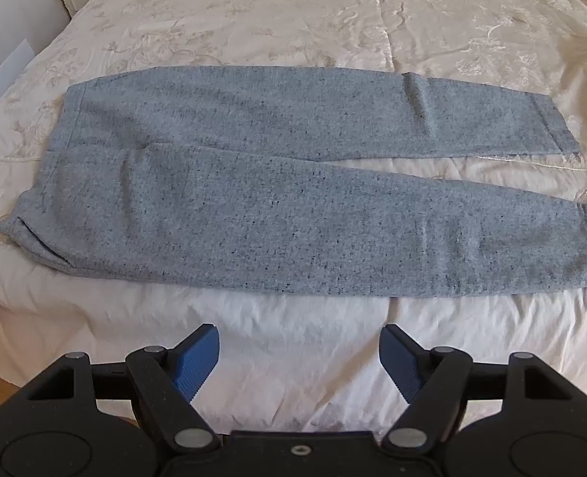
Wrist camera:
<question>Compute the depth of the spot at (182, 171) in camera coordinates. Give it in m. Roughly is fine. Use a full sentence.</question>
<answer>The spot at (182, 171) sits 0.43 m from the camera.</answer>
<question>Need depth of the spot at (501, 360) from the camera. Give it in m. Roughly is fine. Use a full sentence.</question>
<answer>The spot at (501, 360) has a depth from the camera of 0.33 m.</answer>
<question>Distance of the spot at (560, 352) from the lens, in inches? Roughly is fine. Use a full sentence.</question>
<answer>In camera coordinates, the spot at (560, 352) has a depth of 13 in.</answer>
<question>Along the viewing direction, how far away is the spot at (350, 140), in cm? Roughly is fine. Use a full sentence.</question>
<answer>Looking through the camera, the spot at (350, 140) is about 47 cm away.</answer>
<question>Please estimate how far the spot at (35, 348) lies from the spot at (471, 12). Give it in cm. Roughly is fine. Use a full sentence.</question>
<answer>The spot at (471, 12) lies at a distance from the spot at (35, 348) of about 107 cm.</answer>
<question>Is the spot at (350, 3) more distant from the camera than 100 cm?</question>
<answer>No</answer>
